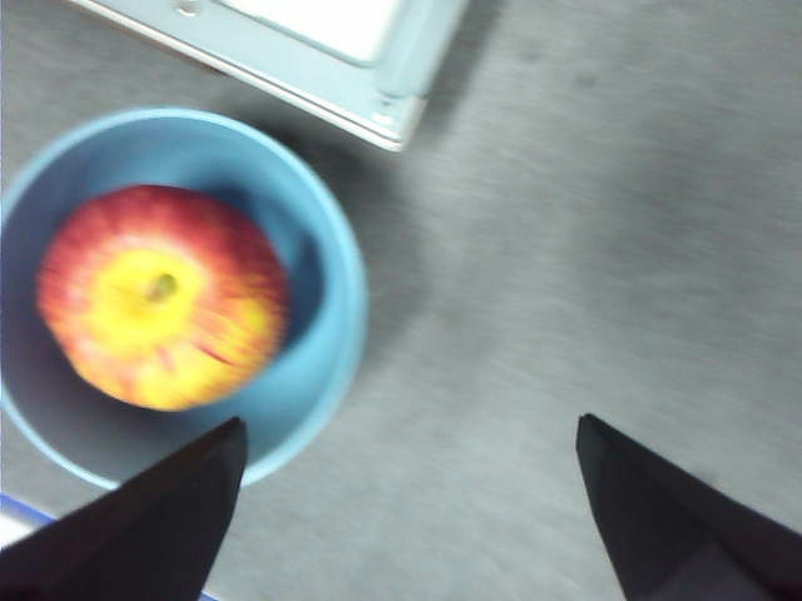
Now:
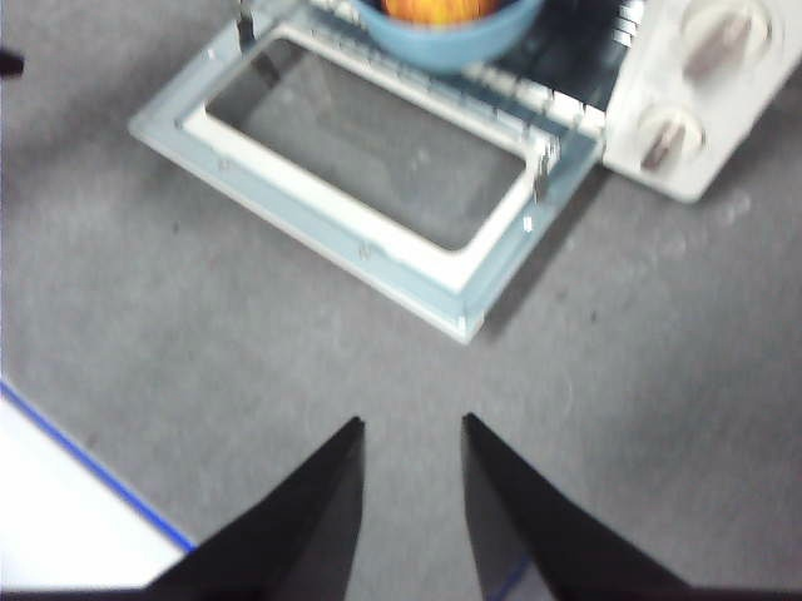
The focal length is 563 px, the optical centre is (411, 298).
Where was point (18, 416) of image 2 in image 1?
out of view
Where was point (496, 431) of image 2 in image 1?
[462, 279]
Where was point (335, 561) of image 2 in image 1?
on the gripper
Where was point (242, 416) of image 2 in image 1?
hidden
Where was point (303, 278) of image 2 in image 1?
[112, 81]
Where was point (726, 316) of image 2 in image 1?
[783, 49]
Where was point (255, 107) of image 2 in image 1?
out of view
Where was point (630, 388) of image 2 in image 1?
[651, 183]
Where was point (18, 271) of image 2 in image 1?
out of view
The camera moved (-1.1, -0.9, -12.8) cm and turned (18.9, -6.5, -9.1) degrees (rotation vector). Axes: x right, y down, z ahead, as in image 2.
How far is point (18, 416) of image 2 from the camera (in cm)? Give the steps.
Match in image 1: out of view, so can't triangulate
Depth by eye: about 37.4 cm
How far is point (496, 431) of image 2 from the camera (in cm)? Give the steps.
Match in image 1: (462, 279)
Lens distortion: small
Corrected for the turn = (462, 279) rotated by (-18.9, 6.5, 9.1) degrees = (519, 485)
Disparity in y = 485 - 431 = 54 px
Pixels from centre = 485 - 298 = 187 px
Depth = (focal length * move down - pixels from centre * move ahead) / disparity = (563 * (-0.9) - 187 * (-12.8)) / 54 = (-506.7 - (-2393.6)) / 54 = 1886.9 / 54 = 34.9 cm
